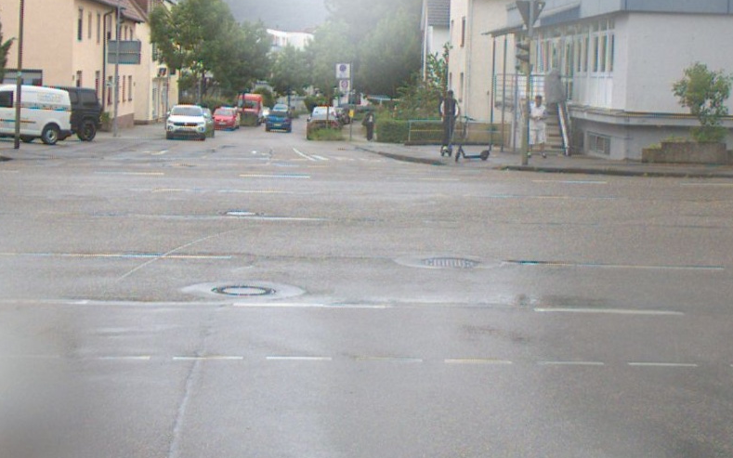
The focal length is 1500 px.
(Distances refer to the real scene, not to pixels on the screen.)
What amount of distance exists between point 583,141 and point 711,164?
37.5 ft

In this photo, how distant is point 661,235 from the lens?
2159 cm

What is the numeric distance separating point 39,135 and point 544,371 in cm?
4061

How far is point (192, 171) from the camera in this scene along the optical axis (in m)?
31.3

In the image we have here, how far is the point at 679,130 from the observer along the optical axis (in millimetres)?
40470

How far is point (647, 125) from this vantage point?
40457 millimetres

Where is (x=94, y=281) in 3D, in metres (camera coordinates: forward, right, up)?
(16.41, -2.99, -0.54)

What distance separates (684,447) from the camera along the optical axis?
331 inches

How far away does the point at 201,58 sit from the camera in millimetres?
78192

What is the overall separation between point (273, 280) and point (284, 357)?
485 cm

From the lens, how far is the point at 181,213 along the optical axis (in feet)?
76.8

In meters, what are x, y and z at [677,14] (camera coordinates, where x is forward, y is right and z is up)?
(40.03, 8.24, 5.44)

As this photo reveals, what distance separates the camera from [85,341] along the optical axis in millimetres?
12577

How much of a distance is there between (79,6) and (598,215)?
159ft

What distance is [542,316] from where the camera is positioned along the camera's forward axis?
47.2ft

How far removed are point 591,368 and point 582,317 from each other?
3.03 meters

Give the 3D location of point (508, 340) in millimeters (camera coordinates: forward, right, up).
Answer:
(13171, 1234, -926)

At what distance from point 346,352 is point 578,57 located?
3784 cm
